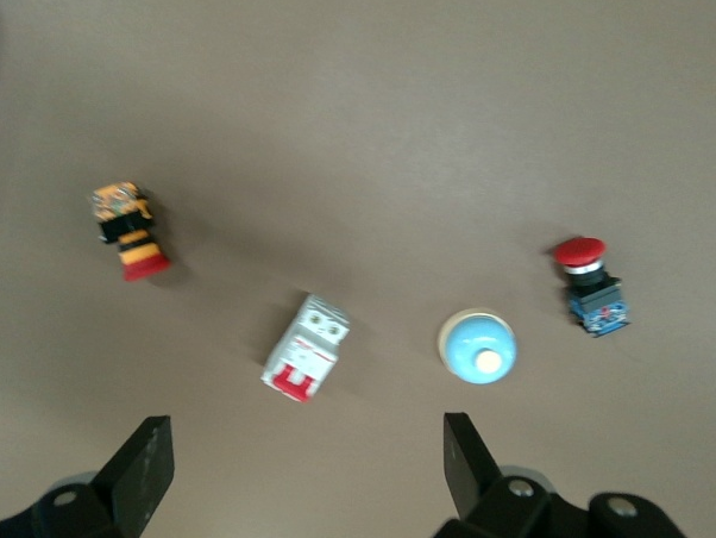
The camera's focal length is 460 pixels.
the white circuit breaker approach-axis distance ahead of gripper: 18.3 cm
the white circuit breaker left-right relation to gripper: left
